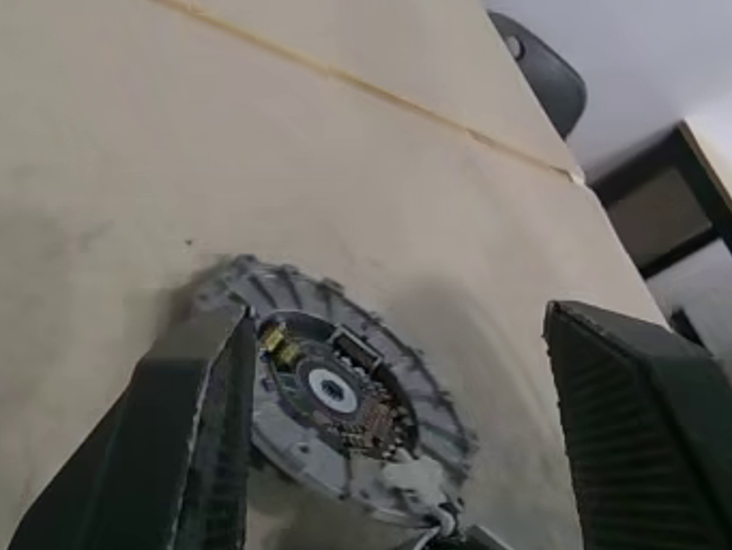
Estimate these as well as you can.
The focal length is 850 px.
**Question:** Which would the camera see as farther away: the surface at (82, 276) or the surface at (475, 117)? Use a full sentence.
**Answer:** Between the surface at (82, 276) and the surface at (475, 117), the greater distance from the camera belongs to the surface at (475, 117).

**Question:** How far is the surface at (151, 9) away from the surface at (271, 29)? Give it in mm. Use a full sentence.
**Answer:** The surface at (151, 9) and the surface at (271, 29) sit about 79 millimetres from each other.

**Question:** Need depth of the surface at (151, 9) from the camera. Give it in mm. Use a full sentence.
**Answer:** The surface at (151, 9) appears at a camera distance of 272 millimetres.

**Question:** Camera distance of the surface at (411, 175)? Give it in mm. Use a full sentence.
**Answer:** The surface at (411, 175) lies at roughly 383 millimetres from the camera.

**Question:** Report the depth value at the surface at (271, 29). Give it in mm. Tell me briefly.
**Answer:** The surface at (271, 29) sits 343 millimetres from the camera.

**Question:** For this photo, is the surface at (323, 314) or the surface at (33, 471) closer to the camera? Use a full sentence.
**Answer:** For the surface at (323, 314) versus the surface at (33, 471), closer to the camera is the surface at (33, 471).

